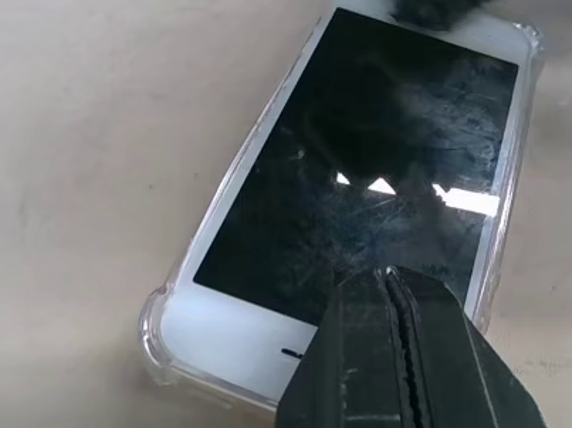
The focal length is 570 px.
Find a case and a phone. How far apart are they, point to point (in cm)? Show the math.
Case: pixel (171, 373), depth ≈ 9.9 cm
Phone: pixel (379, 158), depth ≈ 12.2 cm
Offset across the image ≈ 5.7 cm
Depth offset = 12.2 - 9.9 = 2.3 cm
Total distance = sqrt(offset across the image^2 + depth offset^2) = sqrt(5.7^2 + 2.3^2) = 6.1 cm
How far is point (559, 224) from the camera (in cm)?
11.4
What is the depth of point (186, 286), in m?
0.11
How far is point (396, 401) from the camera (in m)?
0.06
